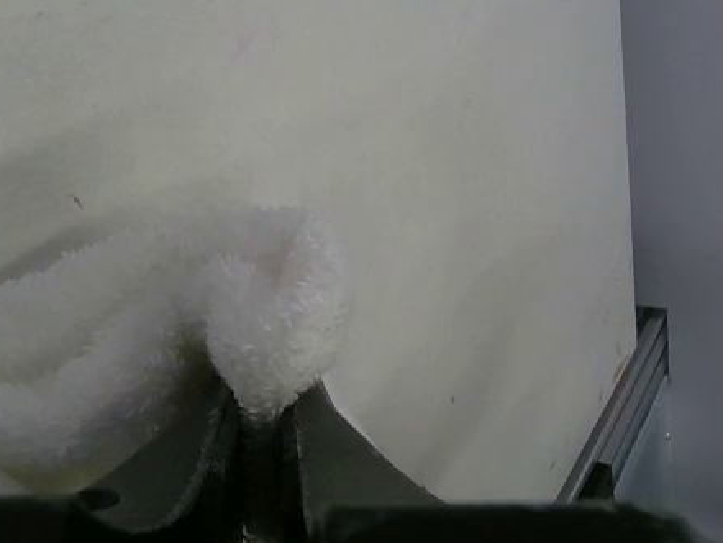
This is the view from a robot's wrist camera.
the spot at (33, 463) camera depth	13.9 cm
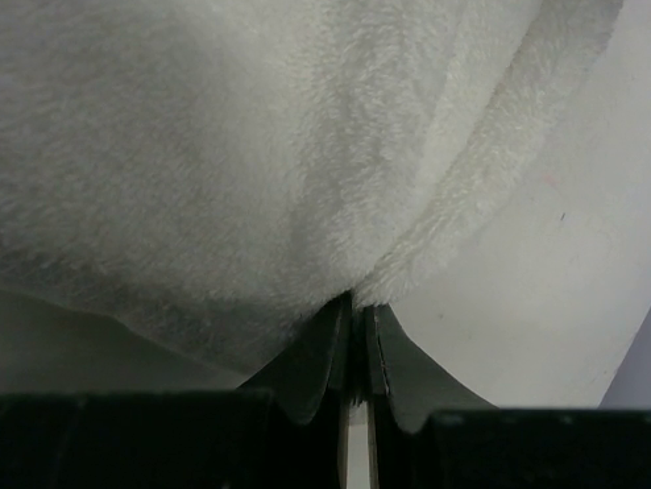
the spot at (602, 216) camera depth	29.6 cm
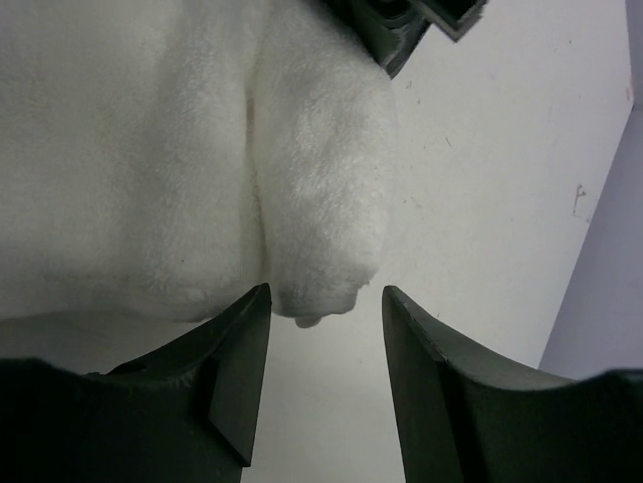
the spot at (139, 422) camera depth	5.2 cm
